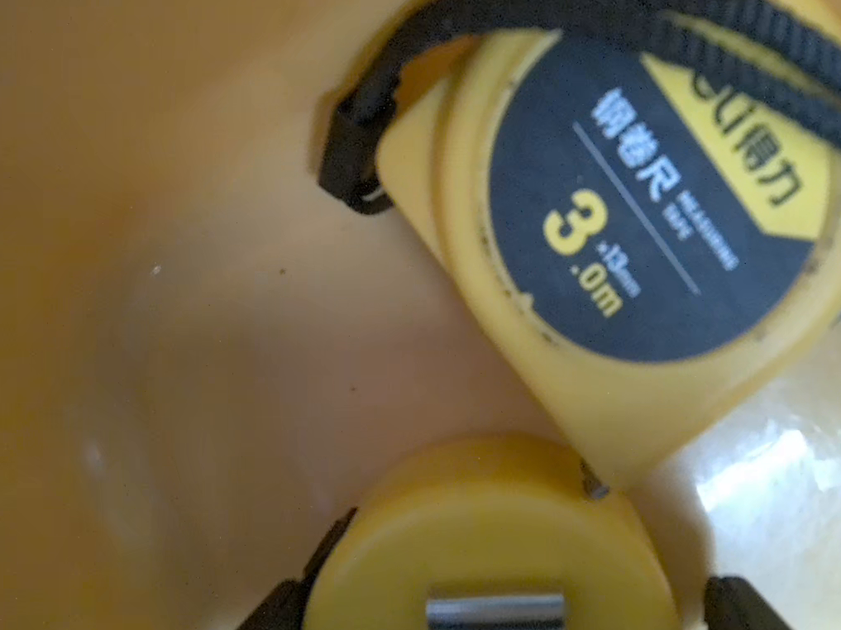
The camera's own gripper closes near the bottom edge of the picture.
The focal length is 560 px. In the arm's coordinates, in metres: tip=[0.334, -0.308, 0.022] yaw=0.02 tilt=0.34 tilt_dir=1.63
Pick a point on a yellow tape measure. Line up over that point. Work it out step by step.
Yellow tape measure: at (494, 628)
Spot straight below the gripper: (501, 616)
Offset right in the image ≈ -0.001 m
Offset up in the image ≈ 0.009 m (as if seen from straight overhead; perspective puts the point's pixel below the landing spot)
Image right, in the arm's axes = (cos(yaw), sin(yaw)) = (cos(0.02), sin(0.02)) = (1.000, 0.020)
Image up, in the arm's axes = (-sin(yaw), cos(yaw)) = (-0.020, 1.000)
Move = offset right * image right + offset up * image up = -0.001 * (1.000, 0.020) + 0.009 * (-0.020, 1.000) = (-0.001, 0.009) m
New position = tip + move = (0.334, -0.308) + (-0.001, 0.009) = (0.333, -0.299) m
Length of the move = sqrt((-0.001)^2 + 0.009^2) = 0.009 m
Lined up before the move (within 0.02 m)? 0.009 < 0.02, so yes
